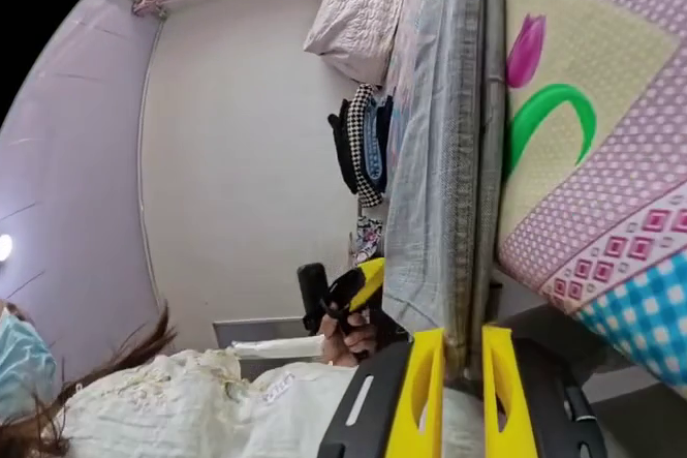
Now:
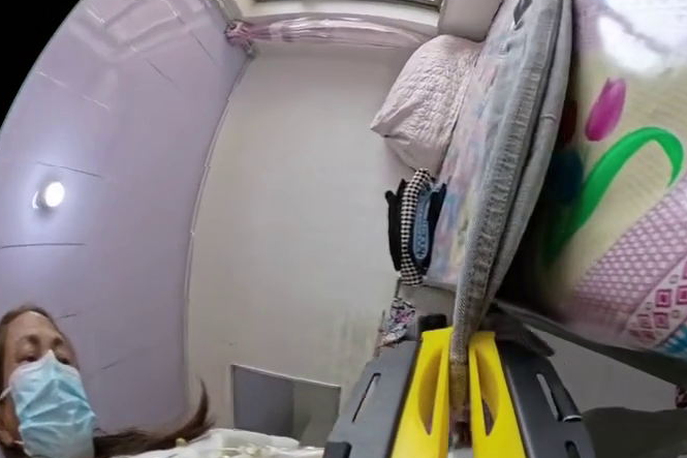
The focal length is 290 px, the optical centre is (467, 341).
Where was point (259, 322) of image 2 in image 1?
[227, 275]
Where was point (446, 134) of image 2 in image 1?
[388, 40]
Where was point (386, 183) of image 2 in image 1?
[329, 102]
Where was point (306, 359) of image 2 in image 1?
[281, 299]
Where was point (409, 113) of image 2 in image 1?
[344, 25]
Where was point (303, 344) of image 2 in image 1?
[275, 286]
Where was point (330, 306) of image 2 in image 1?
[294, 241]
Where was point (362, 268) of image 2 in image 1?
[319, 195]
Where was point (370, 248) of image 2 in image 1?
[324, 172]
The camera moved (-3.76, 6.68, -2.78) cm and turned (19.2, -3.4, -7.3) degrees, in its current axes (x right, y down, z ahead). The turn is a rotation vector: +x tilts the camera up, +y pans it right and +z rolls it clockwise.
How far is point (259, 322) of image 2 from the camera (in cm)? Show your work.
Match in image 1: (227, 275)
Lens distortion: too large to triangulate
Depth by eye ≈ 267.7 cm
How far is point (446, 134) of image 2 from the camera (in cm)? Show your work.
Match in image 1: (388, 40)
Lens distortion: too large to triangulate
Depth by eye ≈ 195.2 cm
